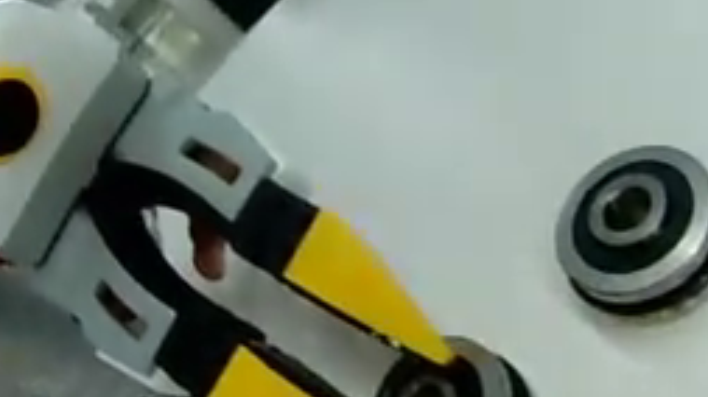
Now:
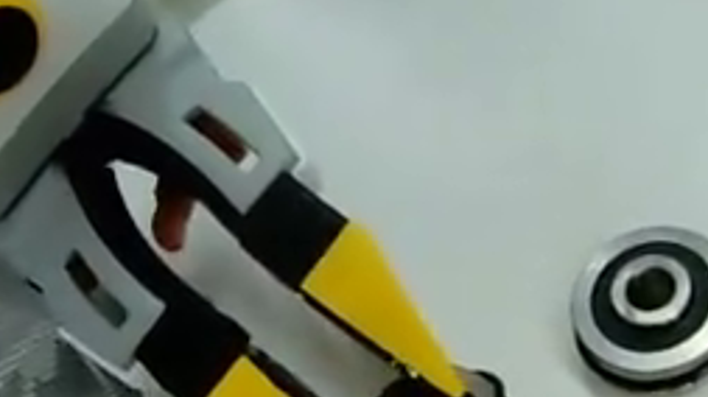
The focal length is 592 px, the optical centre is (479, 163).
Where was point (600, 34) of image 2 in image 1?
out of view
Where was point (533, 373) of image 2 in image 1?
[523, 310]
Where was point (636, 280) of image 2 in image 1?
[614, 203]
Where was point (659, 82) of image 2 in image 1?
[627, 17]
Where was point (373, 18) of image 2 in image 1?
[366, 27]
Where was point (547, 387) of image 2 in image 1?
[538, 322]
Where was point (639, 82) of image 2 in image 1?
[609, 22]
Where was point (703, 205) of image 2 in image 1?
[681, 122]
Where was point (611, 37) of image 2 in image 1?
out of view
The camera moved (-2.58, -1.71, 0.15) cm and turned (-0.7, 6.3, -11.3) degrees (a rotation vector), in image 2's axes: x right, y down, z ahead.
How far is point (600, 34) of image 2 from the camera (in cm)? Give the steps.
Match in image 1: out of view, so can't triangulate
Depth by eye ≈ 25.0 cm
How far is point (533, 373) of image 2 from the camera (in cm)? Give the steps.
Match in image 1: (523, 310)
Lens distortion: too large to triangulate
Depth by eye ≈ 15.6 cm
